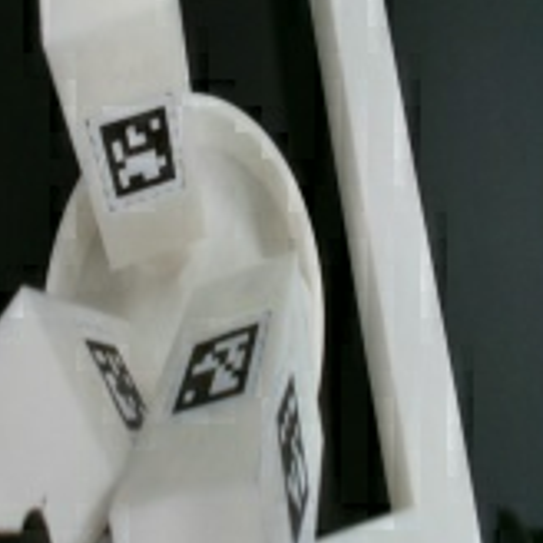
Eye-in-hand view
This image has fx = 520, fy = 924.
(1) For this image, is point (531, 345) less than 40 cm away from the camera? True or false?
Solution: True.
(2) Please report how much more distance separates the camera from point (322, 375) than from point (74, 1). In cm, please. Tell me briefly.
Solution: Just about 7.9 cm.
(3) Tell me which of point (183, 240) and point (518, 144) is more distant from the lens. Tell me briefly.
Solution: Point (518, 144) is the more distant one.
